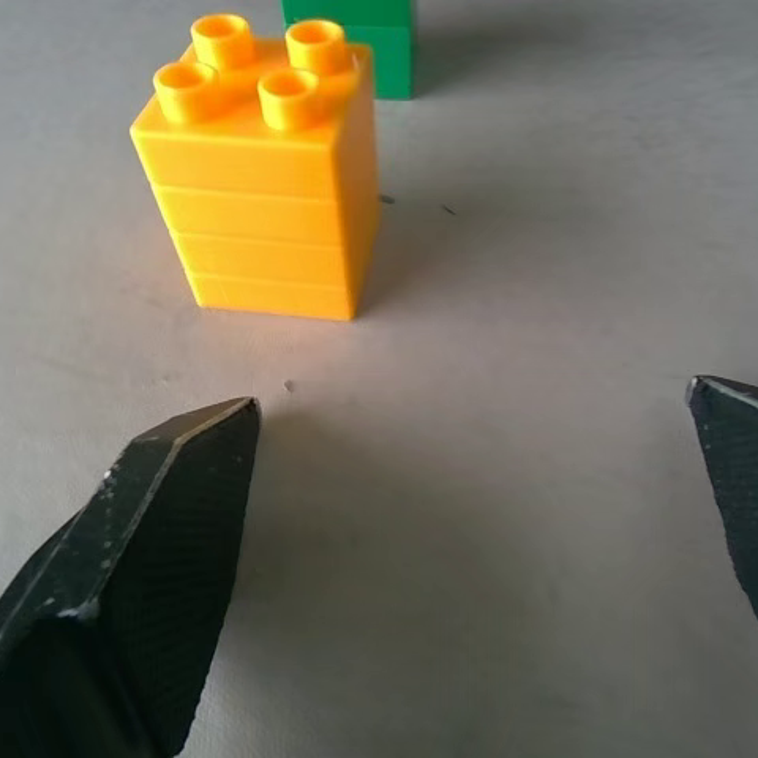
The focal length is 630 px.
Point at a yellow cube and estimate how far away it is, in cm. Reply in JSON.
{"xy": [261, 166], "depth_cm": 9.6}
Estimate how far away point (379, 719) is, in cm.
7.8
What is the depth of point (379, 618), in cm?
8.6
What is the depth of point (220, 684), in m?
0.08
